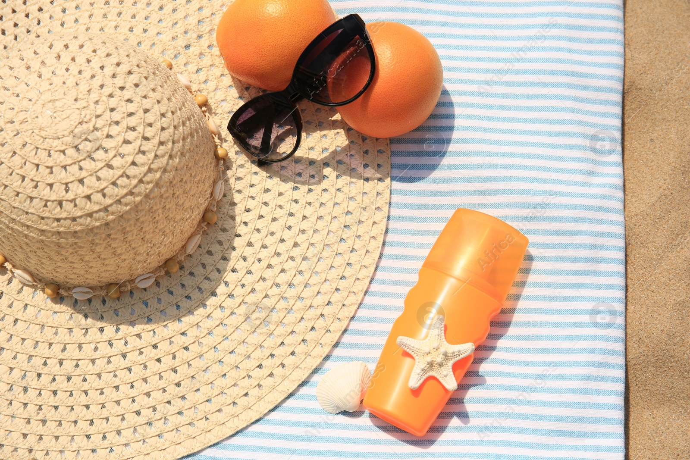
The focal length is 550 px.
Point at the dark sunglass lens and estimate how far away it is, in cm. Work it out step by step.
Position in the image: (334, 68)
Opposite edges: (305, 94), (365, 42)
Size in the image = √((365 - 305)² + (94 - 42)²) = 79 px
Physical size ≈ 5.7 cm
Distance = focal length × physical size / size in the image = 550 × 5.7 / 79 = 39.7 cm
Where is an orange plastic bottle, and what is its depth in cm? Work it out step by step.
Position in the image: (455, 297)
Opposite edges: (388, 421), (496, 218)
Size in the image = √((496 - 388)² + (421 - 218)²) = 230 px
Physical size ≈ 17.0 cm
Distance = focal length × physical size / size in the image = 550 × 17.0 / 230 = 40.7 cm
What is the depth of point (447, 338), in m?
0.400
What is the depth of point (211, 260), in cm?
40.6
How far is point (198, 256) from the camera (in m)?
0.407
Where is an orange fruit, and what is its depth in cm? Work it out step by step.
Position in the image: (395, 82)
Opposite edges: (374, 136), (415, 31)
Size in the image = √((415 - 374)² + (136 - 31)²) = 113 px
Physical size ≈ 8.2 cm
Distance = focal length × physical size / size in the image = 550 × 8.2 / 113 = 39.9 cm
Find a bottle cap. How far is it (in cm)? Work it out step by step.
Position in the image: (479, 251)
Opposite edges: (438, 236), (519, 265)
Size in the image = √((519 - 438)² + (265 - 236)²) = 86 px
Physical size ≈ 6.5 cm
Distance = focal length × physical size / size in the image = 550 × 6.5 / 86 = 41.6 cm
